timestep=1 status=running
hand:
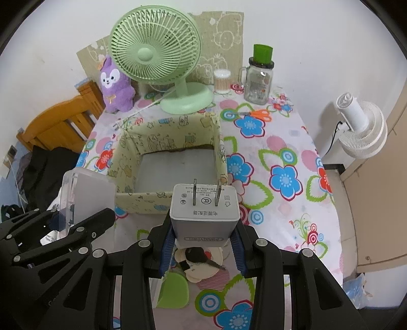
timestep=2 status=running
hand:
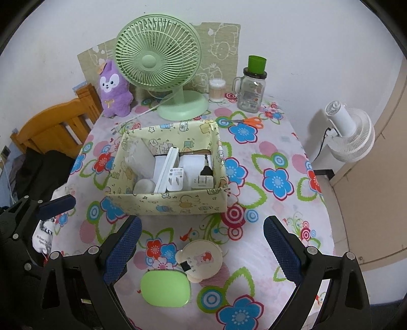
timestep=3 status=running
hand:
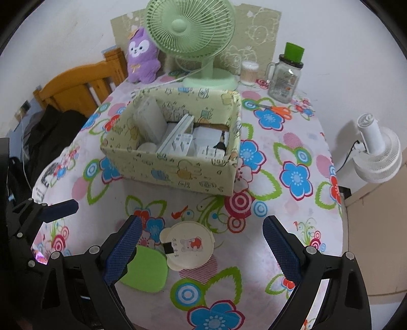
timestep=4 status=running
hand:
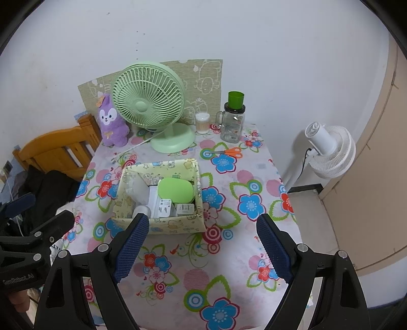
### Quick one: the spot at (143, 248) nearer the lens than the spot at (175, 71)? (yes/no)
Yes

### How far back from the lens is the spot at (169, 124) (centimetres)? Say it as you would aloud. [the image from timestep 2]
Thirty centimetres

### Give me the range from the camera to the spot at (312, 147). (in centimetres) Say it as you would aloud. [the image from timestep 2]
Eighty-two centimetres

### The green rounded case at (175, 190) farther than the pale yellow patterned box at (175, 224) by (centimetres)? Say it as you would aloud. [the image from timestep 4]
Nine centimetres

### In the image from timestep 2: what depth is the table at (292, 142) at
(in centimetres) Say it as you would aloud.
Forty centimetres

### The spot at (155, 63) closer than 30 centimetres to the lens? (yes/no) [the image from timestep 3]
No

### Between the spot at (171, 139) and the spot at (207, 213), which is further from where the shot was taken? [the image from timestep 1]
The spot at (171, 139)

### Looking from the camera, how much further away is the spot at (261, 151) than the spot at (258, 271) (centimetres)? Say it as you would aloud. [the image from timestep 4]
Twenty-five centimetres

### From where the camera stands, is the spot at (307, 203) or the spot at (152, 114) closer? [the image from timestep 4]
The spot at (152, 114)

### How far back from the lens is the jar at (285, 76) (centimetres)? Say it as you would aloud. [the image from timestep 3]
Thirty-two centimetres

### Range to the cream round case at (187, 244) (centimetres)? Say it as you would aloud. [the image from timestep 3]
Twenty-one centimetres

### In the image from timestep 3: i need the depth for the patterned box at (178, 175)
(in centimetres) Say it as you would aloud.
Twenty-one centimetres

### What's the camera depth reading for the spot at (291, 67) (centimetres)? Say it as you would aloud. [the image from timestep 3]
Twenty-nine centimetres

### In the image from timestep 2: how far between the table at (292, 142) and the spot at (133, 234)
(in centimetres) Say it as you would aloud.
Forty-six centimetres

